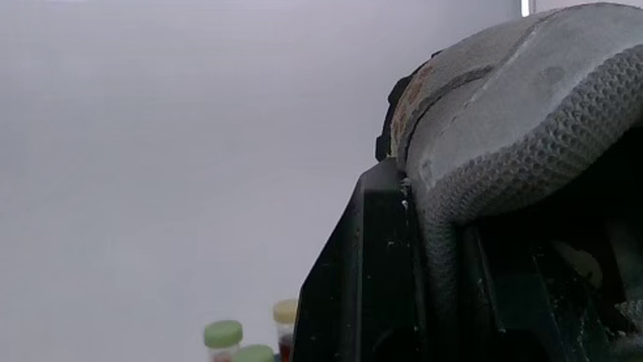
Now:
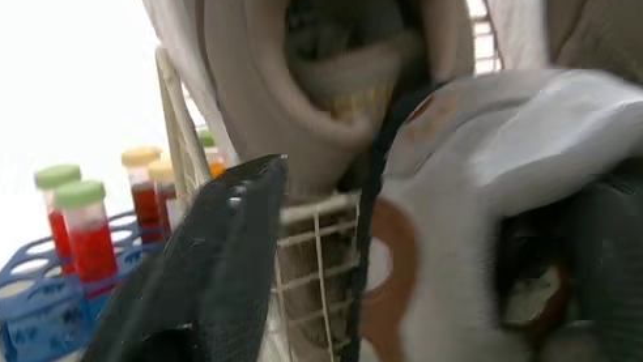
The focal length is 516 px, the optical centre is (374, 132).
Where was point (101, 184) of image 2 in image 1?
[270, 351]
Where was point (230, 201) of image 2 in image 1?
on the gripper
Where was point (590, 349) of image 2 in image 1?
on the gripper
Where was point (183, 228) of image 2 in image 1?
on the gripper
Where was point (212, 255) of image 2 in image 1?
on the gripper
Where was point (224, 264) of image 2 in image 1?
on the gripper
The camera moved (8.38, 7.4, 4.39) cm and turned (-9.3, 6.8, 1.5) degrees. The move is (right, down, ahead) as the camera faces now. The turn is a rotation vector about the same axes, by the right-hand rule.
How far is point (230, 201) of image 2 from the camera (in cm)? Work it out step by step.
In image 1: it moves with the camera, so can't triangulate
Depth by eye ≈ 7.8 cm
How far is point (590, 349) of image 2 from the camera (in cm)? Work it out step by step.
In image 1: it moves with the camera, so can't triangulate
Depth by eye ≈ 9.0 cm
